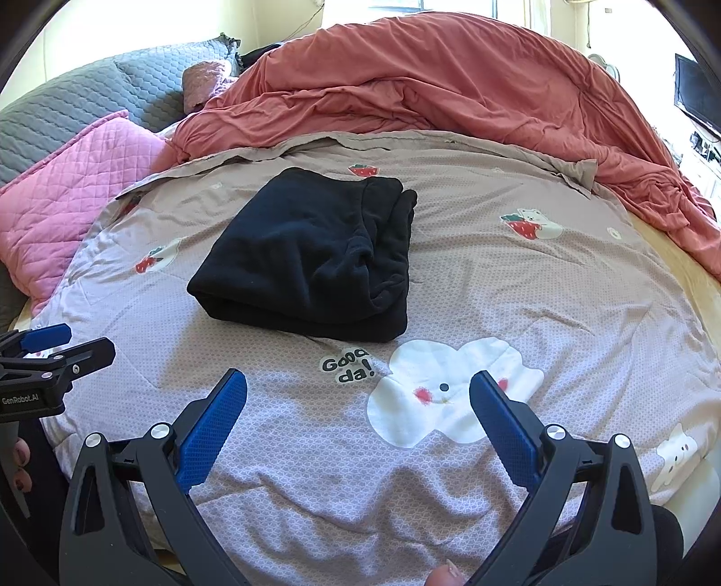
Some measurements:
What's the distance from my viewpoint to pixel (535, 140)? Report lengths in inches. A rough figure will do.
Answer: roughly 18 in
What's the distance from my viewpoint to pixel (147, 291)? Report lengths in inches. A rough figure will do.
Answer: roughly 12 in
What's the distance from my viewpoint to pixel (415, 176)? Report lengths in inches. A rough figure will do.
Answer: roughly 17 in
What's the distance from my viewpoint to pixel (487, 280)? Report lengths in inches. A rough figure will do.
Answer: roughly 11 in
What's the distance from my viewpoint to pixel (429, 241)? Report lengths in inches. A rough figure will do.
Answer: roughly 13 in
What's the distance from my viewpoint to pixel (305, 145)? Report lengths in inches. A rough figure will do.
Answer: roughly 21 in
